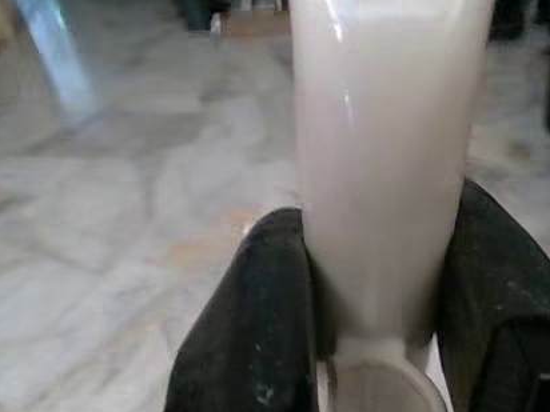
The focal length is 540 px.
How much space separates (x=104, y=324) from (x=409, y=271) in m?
1.148

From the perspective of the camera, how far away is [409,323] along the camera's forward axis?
73 millimetres

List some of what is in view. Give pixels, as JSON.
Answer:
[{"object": "dustpan handle", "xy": [391, 127]}]

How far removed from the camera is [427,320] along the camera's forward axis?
7.4 centimetres

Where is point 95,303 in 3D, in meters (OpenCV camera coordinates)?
(-0.384, 0.211, 1.187)

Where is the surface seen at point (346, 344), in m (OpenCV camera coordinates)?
(0.010, 0.019, 0.073)

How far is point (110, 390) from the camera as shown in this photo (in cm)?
99.8

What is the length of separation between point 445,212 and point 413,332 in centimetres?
1.9

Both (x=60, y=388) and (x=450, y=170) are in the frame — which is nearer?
(x=450, y=170)

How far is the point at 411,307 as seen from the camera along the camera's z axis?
0.236 feet

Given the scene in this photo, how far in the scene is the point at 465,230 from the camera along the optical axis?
0.071 metres

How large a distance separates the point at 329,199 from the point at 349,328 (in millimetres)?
18

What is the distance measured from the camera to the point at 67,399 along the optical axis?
0.997 m

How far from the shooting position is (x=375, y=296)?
7.1 cm

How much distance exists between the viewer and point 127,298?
3.880ft

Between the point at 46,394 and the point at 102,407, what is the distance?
0.121 meters
